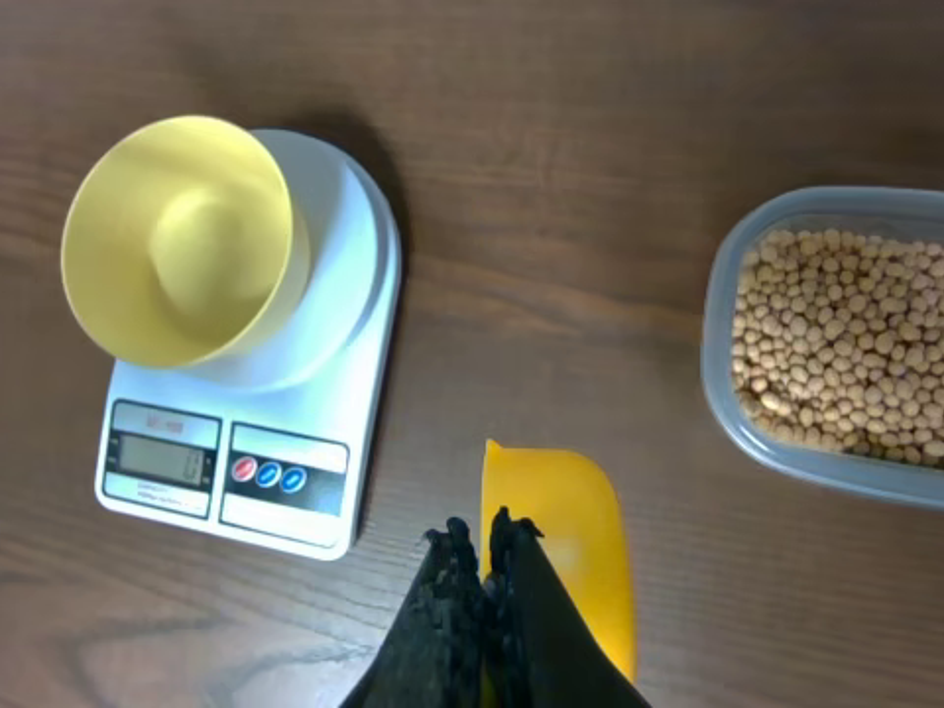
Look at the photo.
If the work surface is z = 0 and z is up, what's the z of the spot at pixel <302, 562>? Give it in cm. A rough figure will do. 0
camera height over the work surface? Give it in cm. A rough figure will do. 34
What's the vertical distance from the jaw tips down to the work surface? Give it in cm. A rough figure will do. 24
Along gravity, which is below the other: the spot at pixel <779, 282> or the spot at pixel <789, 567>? spot at pixel <789, 567>
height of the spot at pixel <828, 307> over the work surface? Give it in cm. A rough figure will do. 6
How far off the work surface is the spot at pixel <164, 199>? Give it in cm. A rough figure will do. 5
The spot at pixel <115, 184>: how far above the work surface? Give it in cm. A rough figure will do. 7
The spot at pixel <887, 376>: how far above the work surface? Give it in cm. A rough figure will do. 6
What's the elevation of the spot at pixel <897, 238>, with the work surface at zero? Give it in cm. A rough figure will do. 6
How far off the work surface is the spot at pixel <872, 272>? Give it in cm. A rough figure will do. 6
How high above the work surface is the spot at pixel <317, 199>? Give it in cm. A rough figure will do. 4
